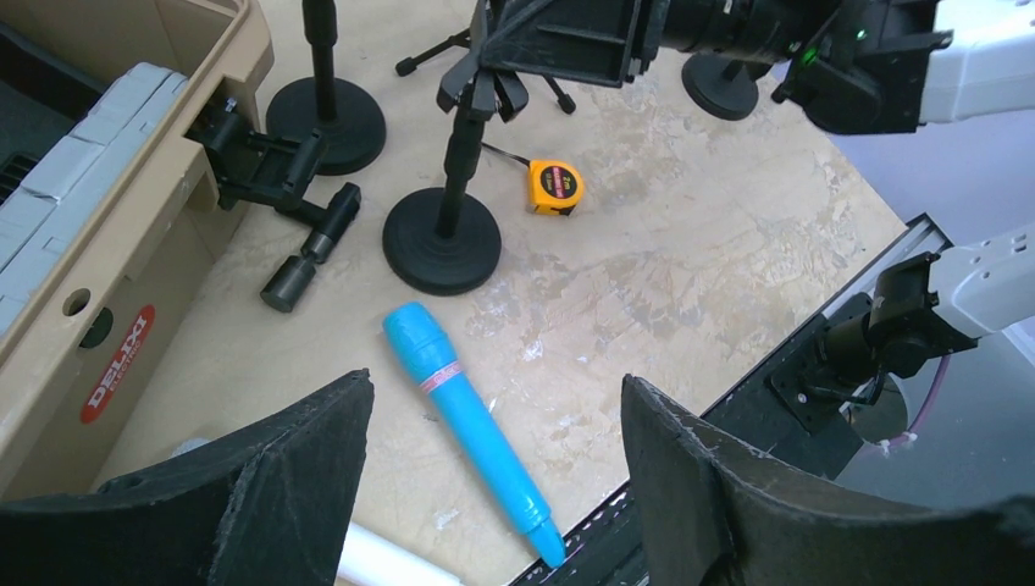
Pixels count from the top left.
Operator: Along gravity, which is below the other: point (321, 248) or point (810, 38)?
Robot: point (321, 248)
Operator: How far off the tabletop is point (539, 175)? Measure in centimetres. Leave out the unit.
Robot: 2.0
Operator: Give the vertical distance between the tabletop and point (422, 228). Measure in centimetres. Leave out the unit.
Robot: 1.9
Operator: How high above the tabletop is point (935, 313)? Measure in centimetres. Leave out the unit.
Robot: 14.5
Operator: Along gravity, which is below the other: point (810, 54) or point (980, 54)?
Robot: point (810, 54)
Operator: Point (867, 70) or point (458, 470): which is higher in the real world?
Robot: point (867, 70)
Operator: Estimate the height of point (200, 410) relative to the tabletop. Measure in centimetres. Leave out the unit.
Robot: 0.0
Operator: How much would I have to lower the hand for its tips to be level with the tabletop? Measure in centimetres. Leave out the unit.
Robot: 29.7
